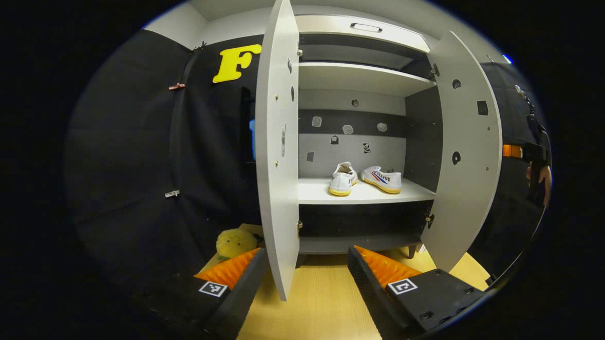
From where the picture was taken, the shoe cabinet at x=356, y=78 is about 48.9 cm away.
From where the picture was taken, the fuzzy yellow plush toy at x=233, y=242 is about 54.7 cm away.
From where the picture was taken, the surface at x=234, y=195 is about 83.0 cm away.
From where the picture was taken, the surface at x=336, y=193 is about 46.7 cm away.
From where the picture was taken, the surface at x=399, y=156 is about 66.6 cm away.
